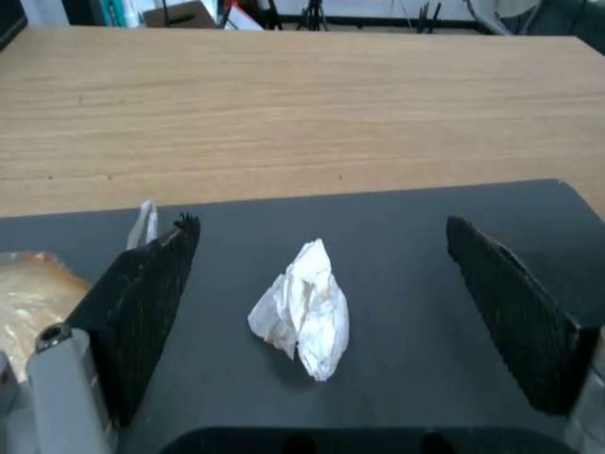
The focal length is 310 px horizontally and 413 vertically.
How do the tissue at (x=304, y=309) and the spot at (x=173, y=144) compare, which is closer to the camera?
the tissue at (x=304, y=309)

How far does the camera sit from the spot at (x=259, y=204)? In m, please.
0.236m

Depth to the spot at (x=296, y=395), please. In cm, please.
16.1cm

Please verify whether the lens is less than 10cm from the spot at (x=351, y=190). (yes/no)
no

